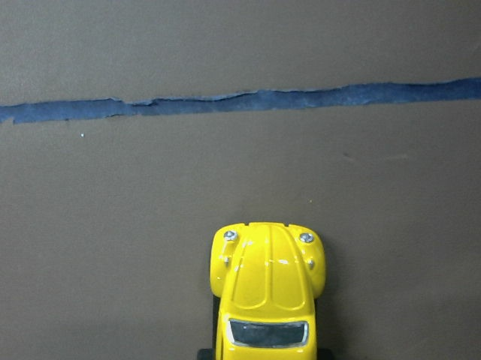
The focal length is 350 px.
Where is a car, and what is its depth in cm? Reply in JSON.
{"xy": [267, 265], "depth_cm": 12.5}
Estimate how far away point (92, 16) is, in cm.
16.4
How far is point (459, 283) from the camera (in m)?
0.156
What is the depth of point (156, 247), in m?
0.163
